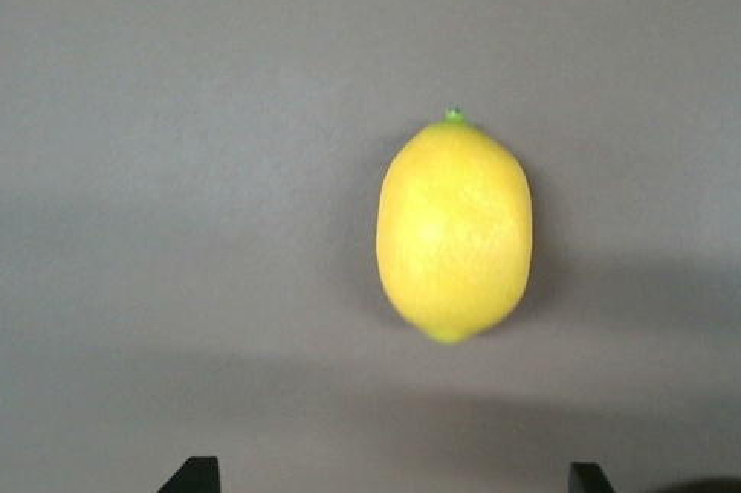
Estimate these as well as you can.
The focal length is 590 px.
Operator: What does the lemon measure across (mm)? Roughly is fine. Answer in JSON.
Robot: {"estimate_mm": 59}
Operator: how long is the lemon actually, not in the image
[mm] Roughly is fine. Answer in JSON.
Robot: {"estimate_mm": 102}
